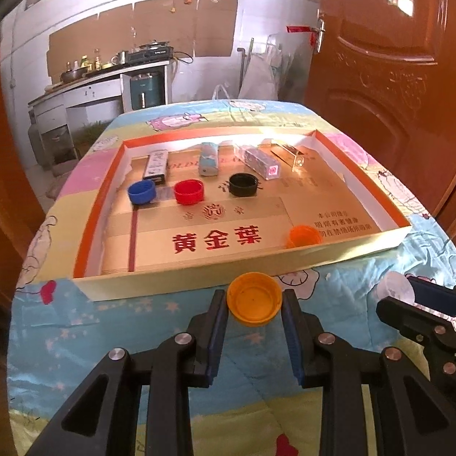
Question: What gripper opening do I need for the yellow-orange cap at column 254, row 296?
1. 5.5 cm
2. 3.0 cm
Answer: 2

